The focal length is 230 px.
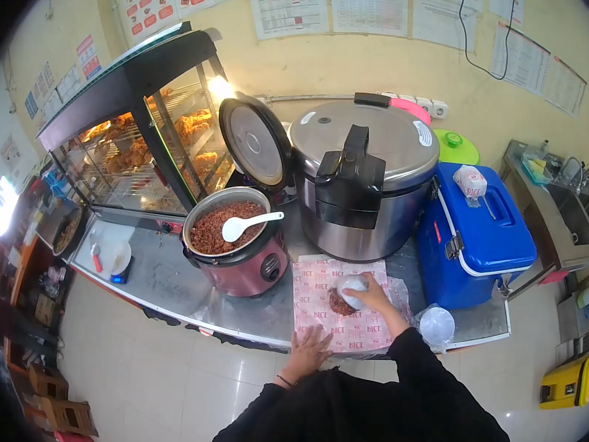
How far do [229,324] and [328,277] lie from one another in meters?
0.312

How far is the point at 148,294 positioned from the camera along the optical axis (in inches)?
25.70

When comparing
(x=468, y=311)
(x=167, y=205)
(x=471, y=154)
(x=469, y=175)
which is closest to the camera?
(x=469, y=175)

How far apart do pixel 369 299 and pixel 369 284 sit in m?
0.050

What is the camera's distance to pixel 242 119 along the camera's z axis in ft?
1.659

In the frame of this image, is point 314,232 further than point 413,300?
Yes

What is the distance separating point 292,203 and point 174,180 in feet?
1.373

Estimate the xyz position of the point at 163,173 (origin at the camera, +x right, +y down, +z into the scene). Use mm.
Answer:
(-338, -120, 508)

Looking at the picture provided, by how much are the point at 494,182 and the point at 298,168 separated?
506 mm

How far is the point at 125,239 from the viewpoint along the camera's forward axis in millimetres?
792

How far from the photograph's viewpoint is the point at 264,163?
0.559m

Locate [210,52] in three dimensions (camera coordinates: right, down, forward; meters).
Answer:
(-0.264, -0.507, 0.517)

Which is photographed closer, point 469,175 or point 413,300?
point 469,175

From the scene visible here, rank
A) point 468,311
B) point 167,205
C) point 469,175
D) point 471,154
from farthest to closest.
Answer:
point 167,205, point 471,154, point 468,311, point 469,175

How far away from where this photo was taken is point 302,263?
677 mm

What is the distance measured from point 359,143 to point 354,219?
8.30 inches

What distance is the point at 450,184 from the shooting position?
433 mm

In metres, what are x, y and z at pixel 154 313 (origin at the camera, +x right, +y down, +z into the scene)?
(-0.970, 0.624, 1.247)

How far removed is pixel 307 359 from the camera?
0.444m

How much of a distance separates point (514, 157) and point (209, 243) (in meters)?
1.515

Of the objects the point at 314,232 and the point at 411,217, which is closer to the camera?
the point at 411,217

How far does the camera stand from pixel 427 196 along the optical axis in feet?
1.647

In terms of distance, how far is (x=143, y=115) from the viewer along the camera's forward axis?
0.371 metres
